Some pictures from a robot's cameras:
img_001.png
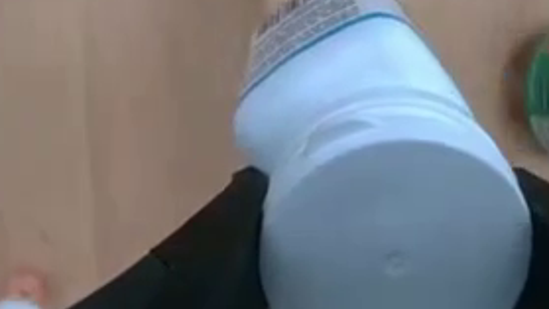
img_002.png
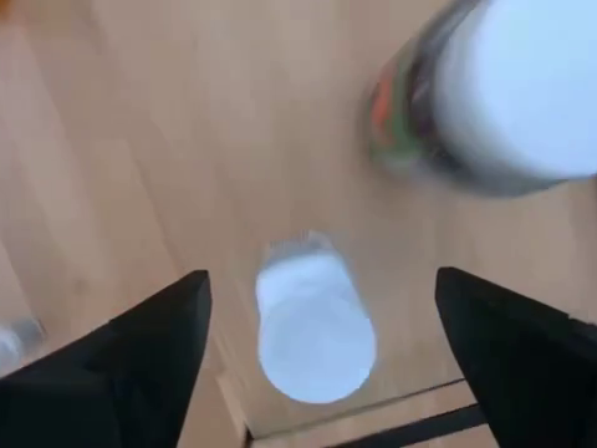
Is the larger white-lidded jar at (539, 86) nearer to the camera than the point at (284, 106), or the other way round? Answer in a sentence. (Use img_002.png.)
Of the point at (284, 106) and the larger white-lidded jar at (539, 86), nearest the camera position is the larger white-lidded jar at (539, 86).

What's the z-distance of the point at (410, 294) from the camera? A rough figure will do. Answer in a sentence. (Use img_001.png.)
The point at (410, 294) lies at roughly 3 inches from the camera.

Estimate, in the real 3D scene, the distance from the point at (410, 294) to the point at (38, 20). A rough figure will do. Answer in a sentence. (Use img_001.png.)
Between the point at (410, 294) and the point at (38, 20), the distance is 12 inches.

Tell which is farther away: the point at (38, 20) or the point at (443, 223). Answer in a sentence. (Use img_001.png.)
Between the point at (38, 20) and the point at (443, 223), the one lying at greater depth is the point at (38, 20).

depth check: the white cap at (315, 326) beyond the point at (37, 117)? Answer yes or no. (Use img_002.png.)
no

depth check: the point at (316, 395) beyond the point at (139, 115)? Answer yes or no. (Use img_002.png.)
no

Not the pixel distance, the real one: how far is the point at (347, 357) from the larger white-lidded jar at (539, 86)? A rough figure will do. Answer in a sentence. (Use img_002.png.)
The real-world distance between the point at (347, 357) and the larger white-lidded jar at (539, 86) is approximately 4 inches.

